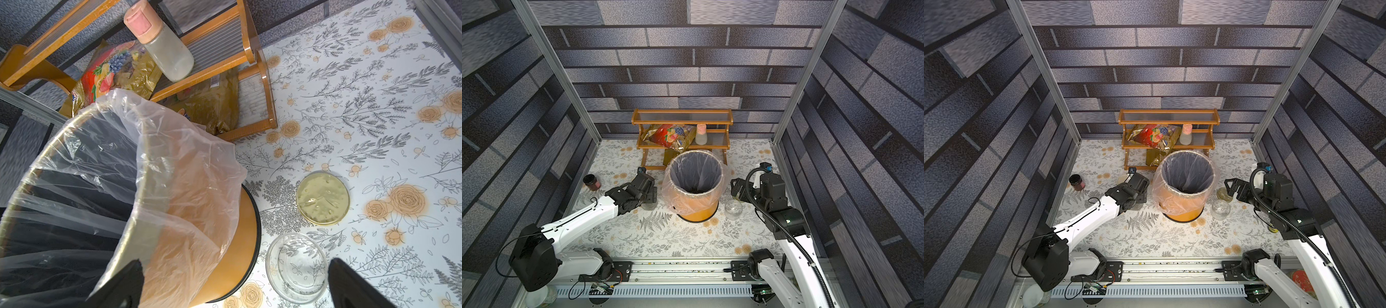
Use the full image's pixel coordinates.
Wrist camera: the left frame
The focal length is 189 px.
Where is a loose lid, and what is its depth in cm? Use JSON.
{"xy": [322, 198], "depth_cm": 32.1}
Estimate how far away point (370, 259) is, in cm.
27.5
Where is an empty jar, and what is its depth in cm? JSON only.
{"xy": [297, 269], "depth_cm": 30.8}
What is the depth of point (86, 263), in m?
0.254
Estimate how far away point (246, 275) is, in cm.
33.0
